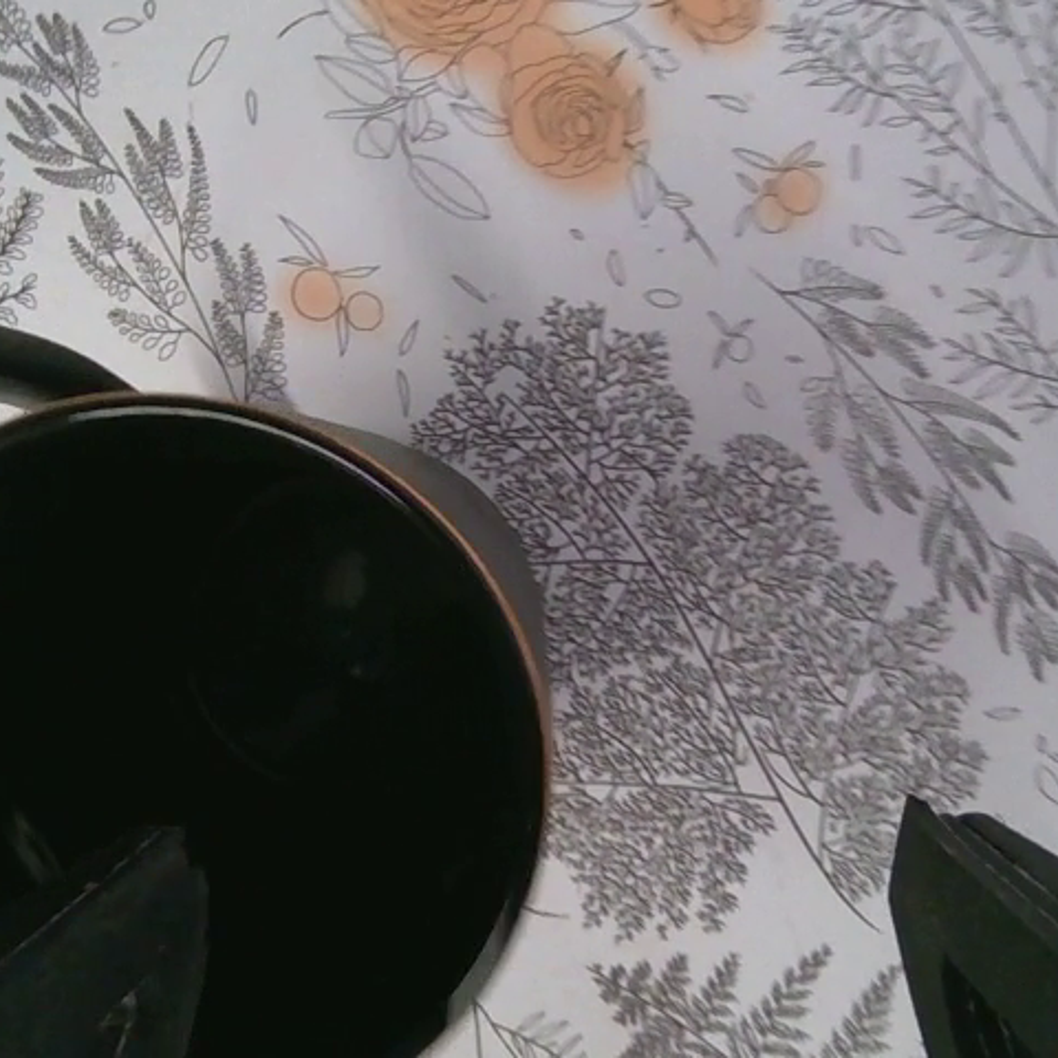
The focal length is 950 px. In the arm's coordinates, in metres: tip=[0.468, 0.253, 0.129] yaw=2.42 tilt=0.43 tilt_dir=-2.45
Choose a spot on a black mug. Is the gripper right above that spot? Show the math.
Black mug: pixel (177, 616)
Going straight down, the gripper lands at: (566, 866)
Gap right in the picture ~ -0.075 m
Gap up in the picture ~ 0.016 m
Picture right, in the arm's axes = (cos(yaw), sin(yaw)) = (cos(2.42), sin(2.42)) = (-0.751, 0.661)
Picture up, in the arm's axes = (-sin(yaw), cos(yaw)) = (-0.661, -0.751)
Move = gap right * picture right + gap up * picture up = -0.075 * (-0.751, 0.661) + 0.016 * (-0.661, -0.751) = (0.046, -0.062) m
Goal = tip + move = (0.468, 0.253) + (0.046, -0.062) = (0.514, 0.191) m
Length of the move = sqrt(0.046**2 + (-0.062)**2) = 0.077 m
Lined up (within 0.02 m)? 0.077 >= 0.02, so no
